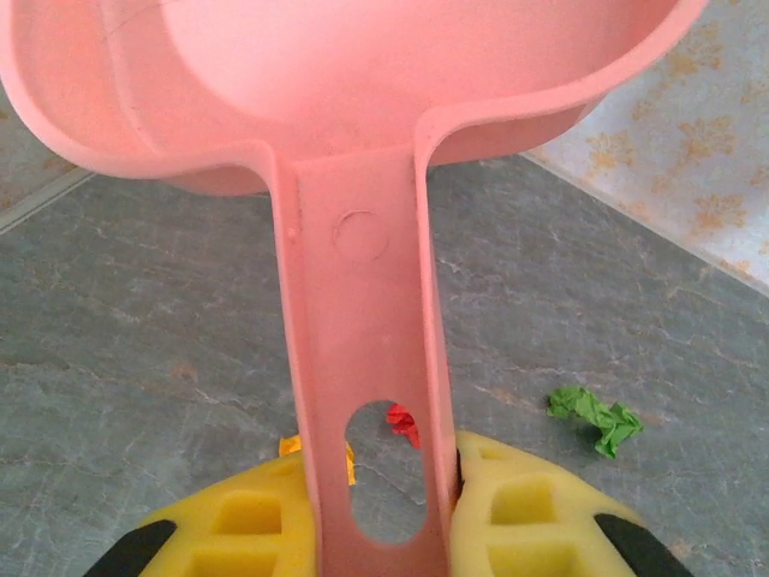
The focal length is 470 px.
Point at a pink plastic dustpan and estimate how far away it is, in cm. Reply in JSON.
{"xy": [332, 99], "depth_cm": 11.6}
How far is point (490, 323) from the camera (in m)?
0.412
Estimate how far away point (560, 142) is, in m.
0.571
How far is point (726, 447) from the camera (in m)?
0.404
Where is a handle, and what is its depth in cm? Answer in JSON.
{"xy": [358, 289], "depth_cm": 7.9}
